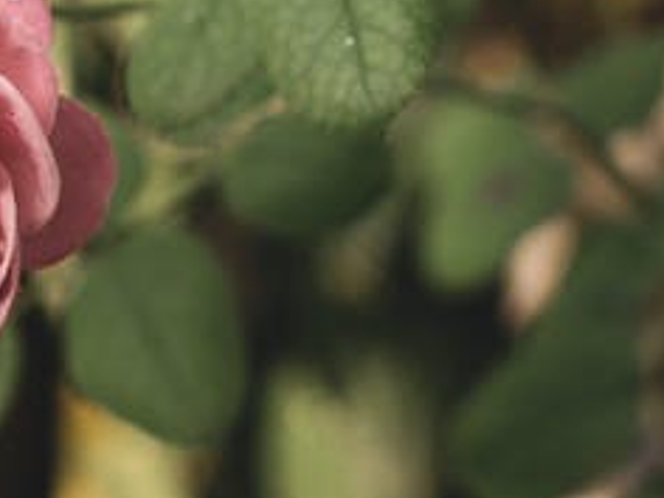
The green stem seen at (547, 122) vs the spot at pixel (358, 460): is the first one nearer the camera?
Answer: Yes
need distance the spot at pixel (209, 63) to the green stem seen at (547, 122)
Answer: I'd say 13.9 cm.
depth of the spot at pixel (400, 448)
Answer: Estimated at 75.6 cm.
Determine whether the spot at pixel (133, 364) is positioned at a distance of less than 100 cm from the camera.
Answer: Yes
